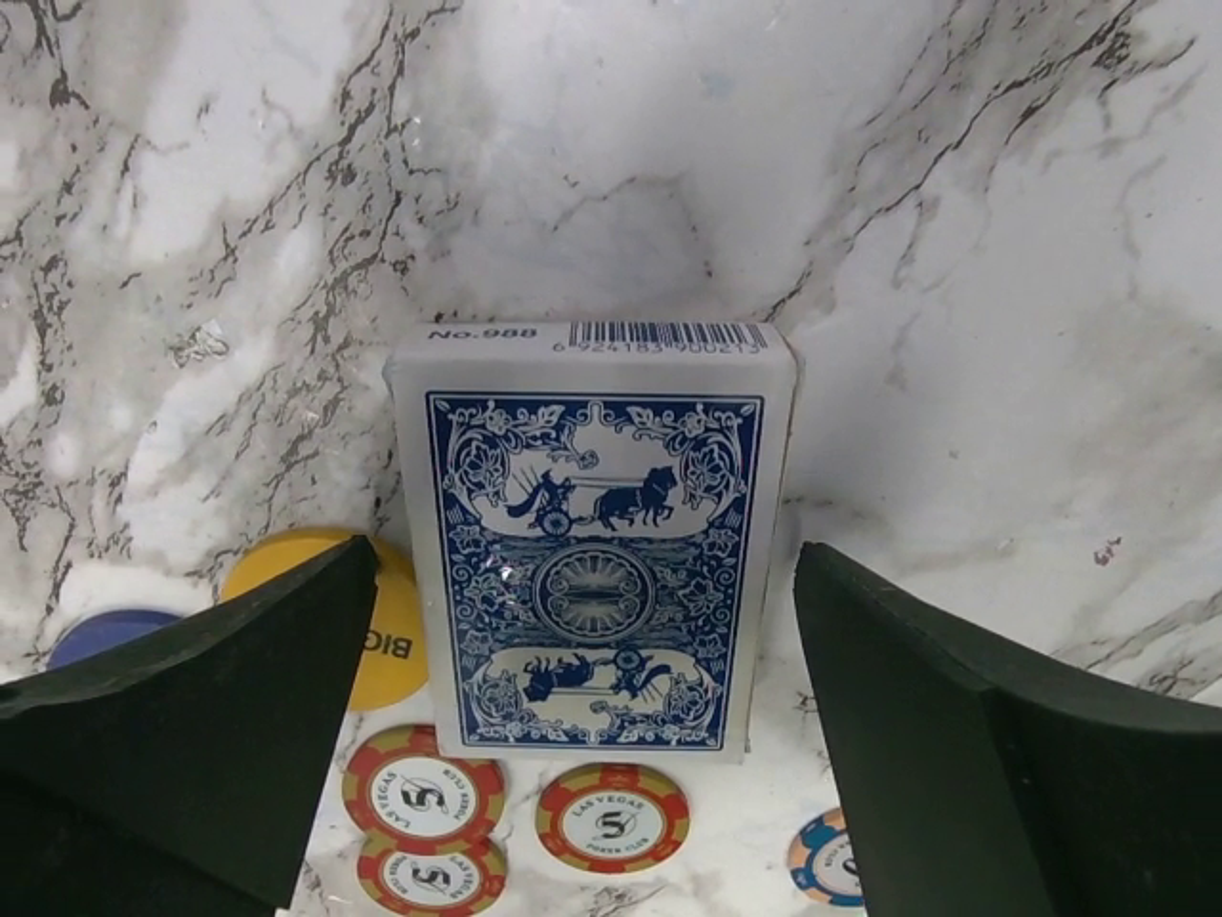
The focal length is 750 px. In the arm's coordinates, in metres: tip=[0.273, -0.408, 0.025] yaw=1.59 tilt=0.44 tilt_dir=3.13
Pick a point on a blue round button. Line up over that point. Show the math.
Blue round button: at (104, 631)
Going straight down, the gripper lands at: (584, 561)
Error right in the image: about -0.107 m
Error up in the image: about -0.021 m
Image right, in the arm's axes = (cos(yaw), sin(yaw)) = (cos(1.59), sin(1.59)) = (-0.019, 1.000)
Image up, in the arm's axes = (-sin(yaw), cos(yaw)) = (-1.000, -0.019)
Move = error right * image right + error up * image up = -0.107 * (-0.019, 1.000) + (-0.021) * (-1.000, -0.019) = (0.023, -0.107) m
New position = tip + move = (0.273, -0.408) + (0.023, -0.107) = (0.296, -0.515) m
Distance to move = sqrt(0.023^2 + (-0.107)^2) = 0.109 m
Lined up already (within 0.02 m)? 0.109 >= 0.02, so no
